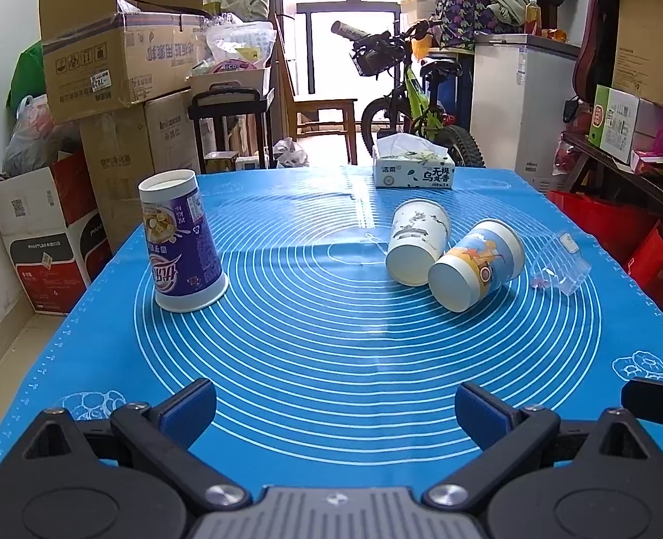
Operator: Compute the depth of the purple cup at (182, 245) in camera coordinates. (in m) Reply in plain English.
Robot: It's about 0.330 m away.
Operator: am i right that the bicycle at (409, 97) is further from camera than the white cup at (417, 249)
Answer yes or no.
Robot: yes
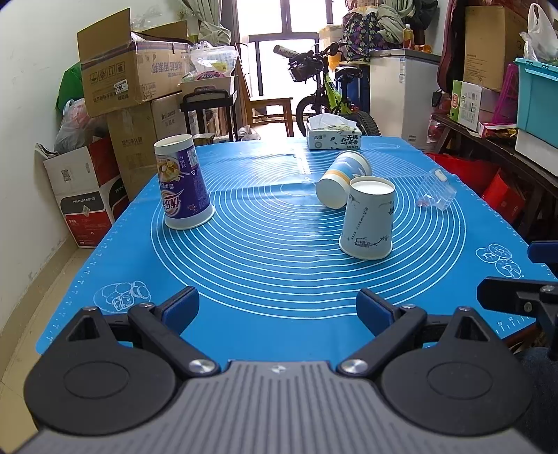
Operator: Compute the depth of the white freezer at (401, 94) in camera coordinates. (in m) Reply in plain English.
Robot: It's about 1.309 m away.
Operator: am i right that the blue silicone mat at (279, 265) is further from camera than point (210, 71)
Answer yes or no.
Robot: no
